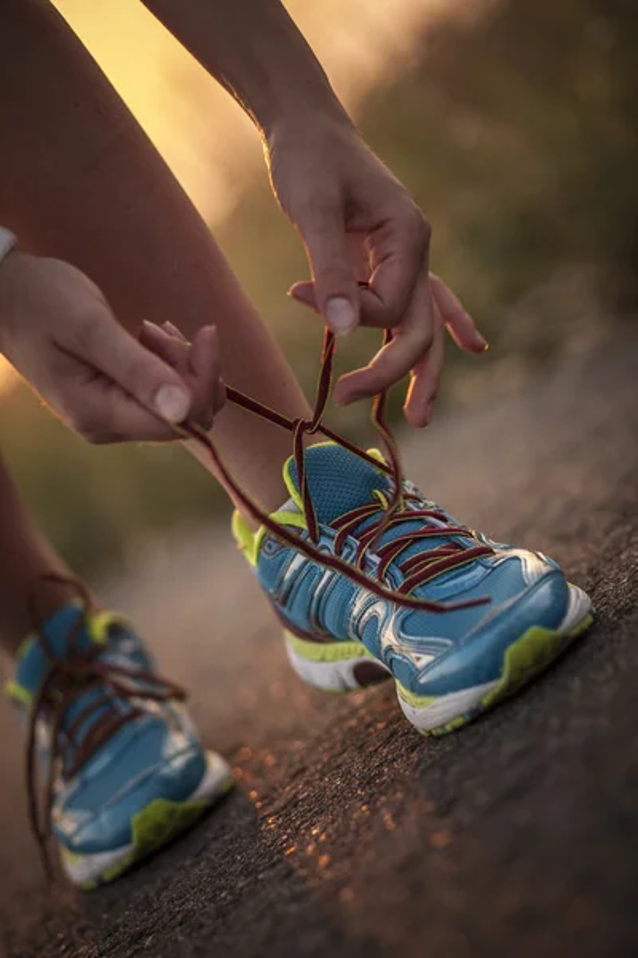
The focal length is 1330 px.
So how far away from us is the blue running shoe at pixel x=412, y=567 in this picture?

Approx. 84.6 cm

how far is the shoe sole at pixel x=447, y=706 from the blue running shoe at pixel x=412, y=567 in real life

Approx. 10.8 cm

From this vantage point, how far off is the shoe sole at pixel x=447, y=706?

Approx. 77.0 cm

